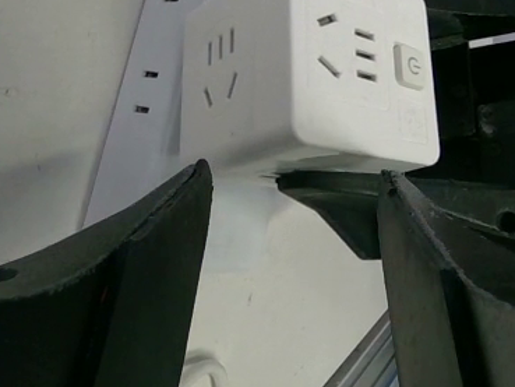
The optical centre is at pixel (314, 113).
**Tell me the x, y and z of the small white adapter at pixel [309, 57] as seen from the camera, in inches, with x right, y up, z backward.**
-0.1, 0.6, -5.6

